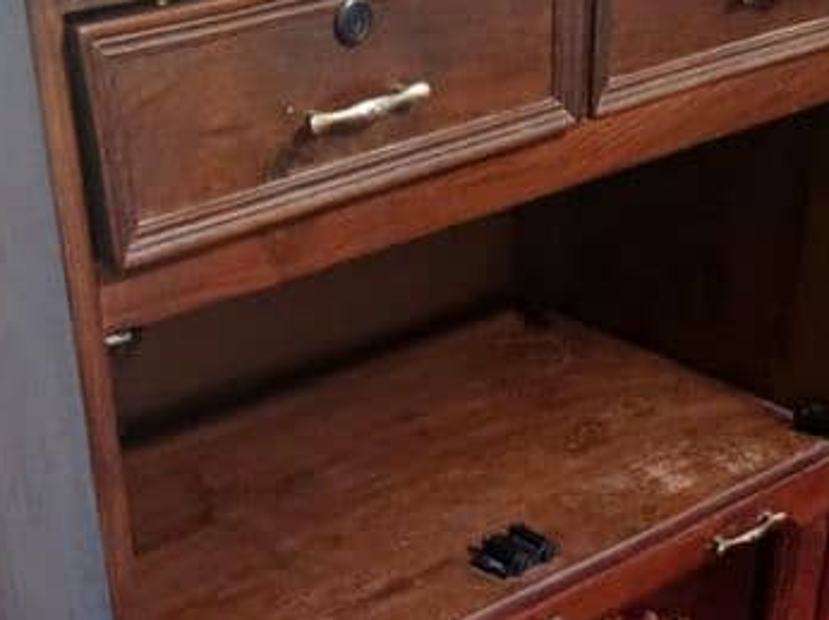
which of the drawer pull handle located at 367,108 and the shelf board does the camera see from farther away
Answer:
The shelf board.
